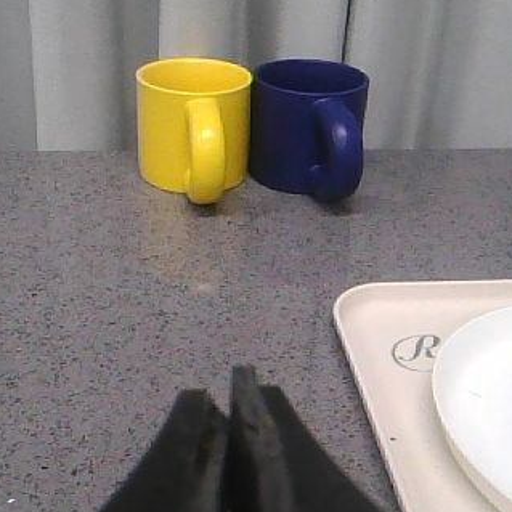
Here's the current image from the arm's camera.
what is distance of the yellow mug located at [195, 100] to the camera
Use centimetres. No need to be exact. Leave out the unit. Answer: 56
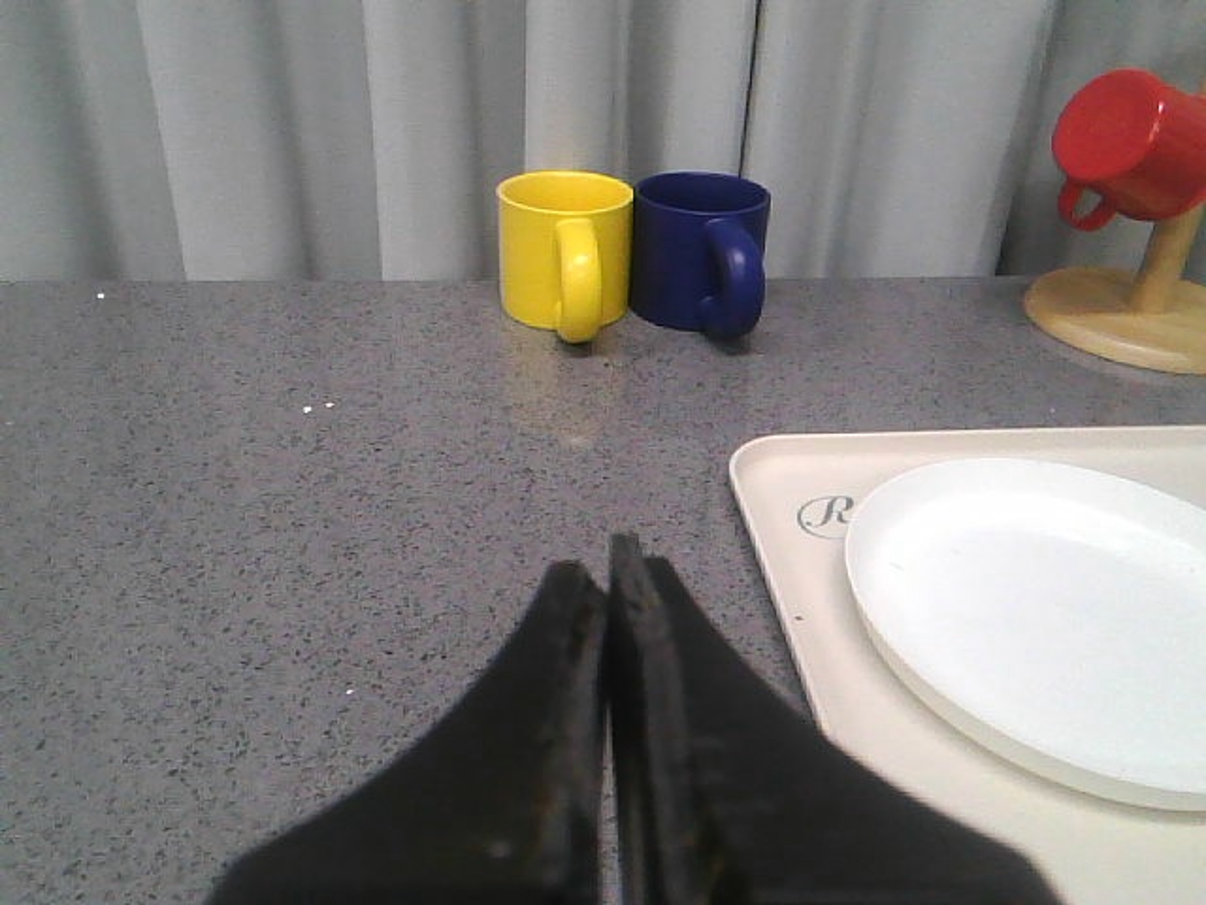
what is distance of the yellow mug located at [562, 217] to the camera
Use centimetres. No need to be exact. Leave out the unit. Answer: 56
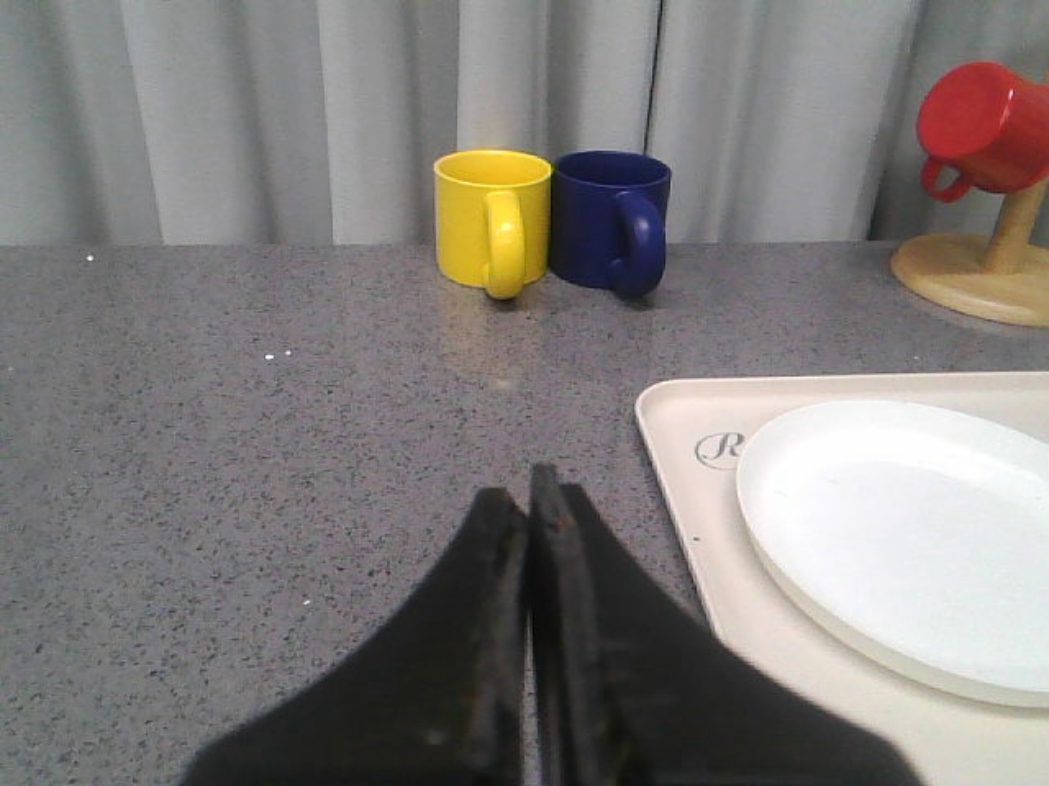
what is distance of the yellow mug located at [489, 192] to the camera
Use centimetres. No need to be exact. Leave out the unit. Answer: 56
